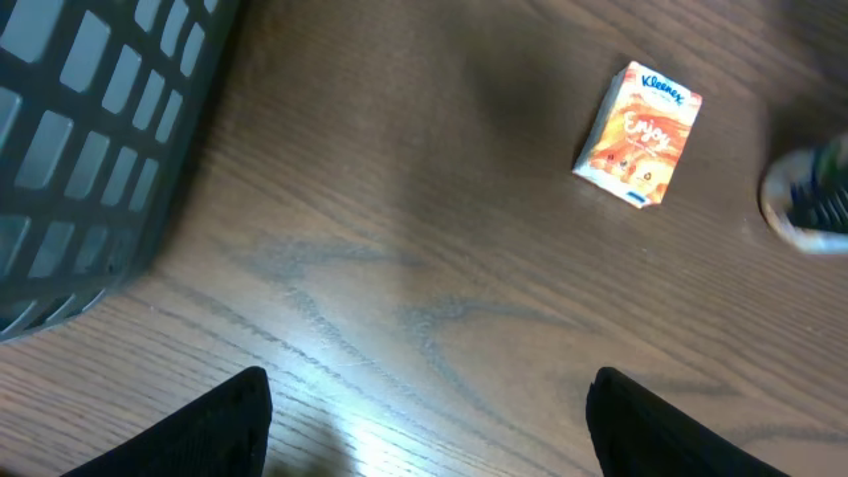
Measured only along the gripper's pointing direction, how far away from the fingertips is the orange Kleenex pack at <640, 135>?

18.1 centimetres

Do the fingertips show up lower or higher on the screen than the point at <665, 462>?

Higher

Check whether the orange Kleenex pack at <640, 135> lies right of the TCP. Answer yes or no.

Yes

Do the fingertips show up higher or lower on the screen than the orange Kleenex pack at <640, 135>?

Lower

